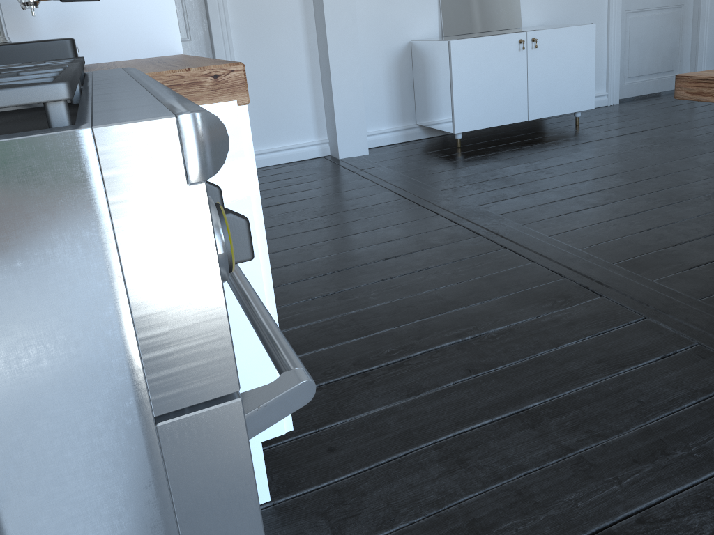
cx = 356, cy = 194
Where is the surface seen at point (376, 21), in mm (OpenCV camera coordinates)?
(140, -1223, 4333)

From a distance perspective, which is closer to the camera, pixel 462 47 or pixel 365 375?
pixel 365 375

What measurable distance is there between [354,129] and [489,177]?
3.78 feet

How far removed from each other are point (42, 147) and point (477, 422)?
1.33 metres

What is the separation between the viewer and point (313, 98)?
14.0 ft

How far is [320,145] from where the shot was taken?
437 centimetres

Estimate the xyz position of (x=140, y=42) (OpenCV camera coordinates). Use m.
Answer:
(-0.60, -0.42, 1.70)

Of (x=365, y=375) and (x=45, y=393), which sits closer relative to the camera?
(x=45, y=393)

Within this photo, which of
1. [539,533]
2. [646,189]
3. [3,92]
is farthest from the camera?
[646,189]

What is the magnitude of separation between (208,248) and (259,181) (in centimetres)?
353

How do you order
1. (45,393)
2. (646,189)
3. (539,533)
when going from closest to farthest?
(45,393) < (539,533) < (646,189)

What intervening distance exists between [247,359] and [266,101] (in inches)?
124

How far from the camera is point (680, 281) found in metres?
2.03

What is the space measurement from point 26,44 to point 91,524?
1173 millimetres

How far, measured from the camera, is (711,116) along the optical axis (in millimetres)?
4479

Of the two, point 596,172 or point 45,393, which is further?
point 596,172

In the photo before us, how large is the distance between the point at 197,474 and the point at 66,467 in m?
0.08

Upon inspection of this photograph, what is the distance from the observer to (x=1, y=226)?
1.04 feet

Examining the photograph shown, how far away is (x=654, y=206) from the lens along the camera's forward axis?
2.75 metres

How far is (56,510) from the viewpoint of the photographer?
0.36m

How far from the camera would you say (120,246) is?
1.13 feet

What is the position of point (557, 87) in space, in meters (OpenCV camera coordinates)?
(1.43, -0.76, 4.38)

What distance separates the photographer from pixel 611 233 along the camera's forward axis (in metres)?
2.48
